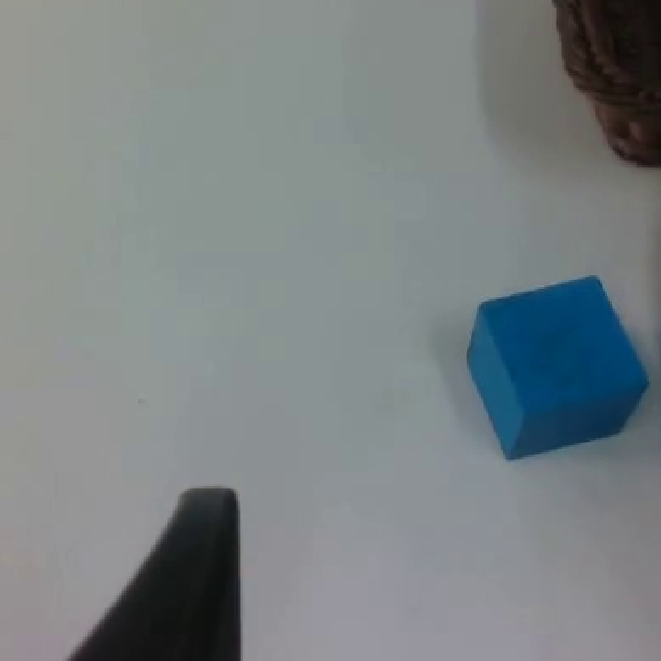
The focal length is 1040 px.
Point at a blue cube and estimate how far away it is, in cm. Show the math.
Position in the image: (558, 366)
Edge pixels: (476, 386), (634, 347)
Span in the image = √((634 - 476)² + (386 - 347)²) = 163 px
Actual span ≈ 6.6 cm
Distance = focal length · actual span / span in the image = 1040 · 6.6 / 163 = 42.1 cm
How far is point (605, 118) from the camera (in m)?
0.489
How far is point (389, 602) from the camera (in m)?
0.397
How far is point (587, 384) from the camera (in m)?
0.390
